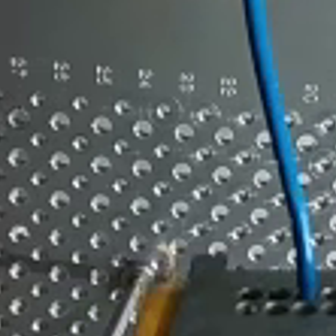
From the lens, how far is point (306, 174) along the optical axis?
17.62 inches

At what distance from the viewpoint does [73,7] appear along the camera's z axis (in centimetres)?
44.1

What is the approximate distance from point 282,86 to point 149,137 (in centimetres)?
7.0

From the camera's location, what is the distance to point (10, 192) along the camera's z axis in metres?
0.473

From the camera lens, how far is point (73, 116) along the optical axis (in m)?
0.456

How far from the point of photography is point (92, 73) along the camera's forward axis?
0.449 metres

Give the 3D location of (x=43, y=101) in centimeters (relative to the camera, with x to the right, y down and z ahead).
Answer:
(-5.9, -3.2, 46.0)

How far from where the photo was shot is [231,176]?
0.453 meters

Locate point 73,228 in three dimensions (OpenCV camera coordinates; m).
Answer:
(-0.047, 0.031, 0.473)

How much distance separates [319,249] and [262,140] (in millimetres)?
64

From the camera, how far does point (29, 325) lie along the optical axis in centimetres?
49.3

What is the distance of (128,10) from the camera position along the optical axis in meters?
0.438

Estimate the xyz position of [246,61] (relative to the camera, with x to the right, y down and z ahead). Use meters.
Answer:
(0.037, -0.051, 0.436)

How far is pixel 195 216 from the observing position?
462 millimetres
